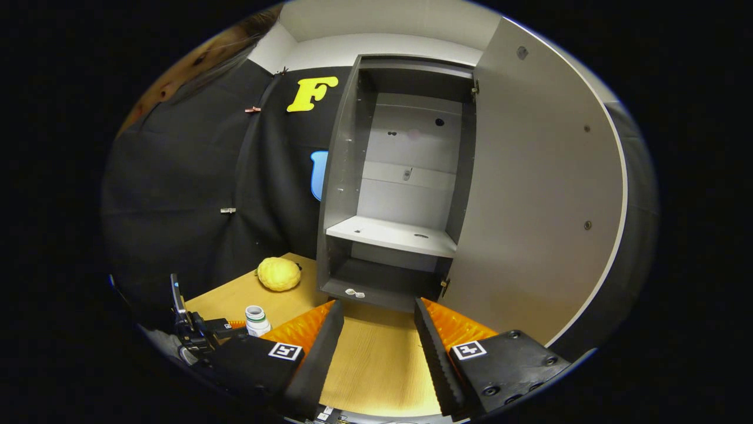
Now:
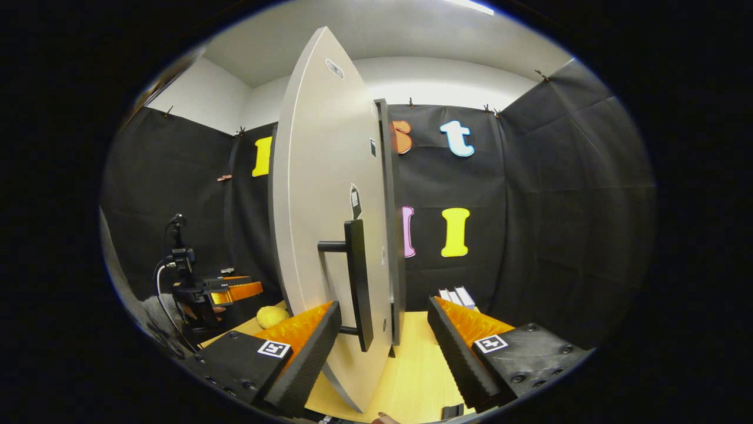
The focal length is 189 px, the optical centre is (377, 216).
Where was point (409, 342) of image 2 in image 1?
hidden
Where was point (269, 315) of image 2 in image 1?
[276, 268]
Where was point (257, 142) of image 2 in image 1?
[301, 82]
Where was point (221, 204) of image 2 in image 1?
[241, 136]
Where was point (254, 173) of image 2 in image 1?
[289, 108]
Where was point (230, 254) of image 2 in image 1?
[235, 192]
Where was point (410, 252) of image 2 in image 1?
hidden
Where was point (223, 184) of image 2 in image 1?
[250, 115]
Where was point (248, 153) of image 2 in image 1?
[286, 91]
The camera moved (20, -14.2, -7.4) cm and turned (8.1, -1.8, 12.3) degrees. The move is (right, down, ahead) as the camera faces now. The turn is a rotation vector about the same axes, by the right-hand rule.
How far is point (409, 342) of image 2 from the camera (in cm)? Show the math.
In image 1: hidden, so can't triangulate
Estimated depth ≈ 57.8 cm
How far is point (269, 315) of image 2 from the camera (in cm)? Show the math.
In image 1: (276, 268)
Lens distortion: too large to triangulate
Estimated depth ≈ 66.3 cm
